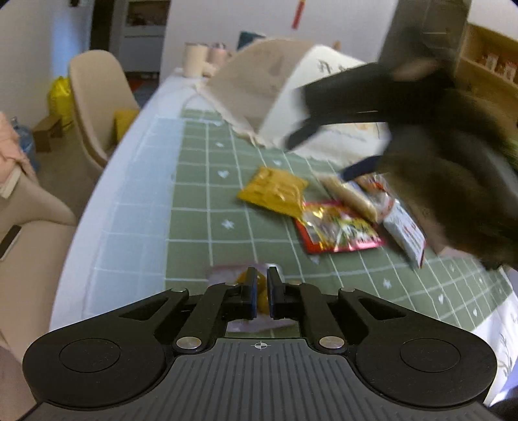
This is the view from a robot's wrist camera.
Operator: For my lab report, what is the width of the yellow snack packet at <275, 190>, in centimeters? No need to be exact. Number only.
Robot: 7
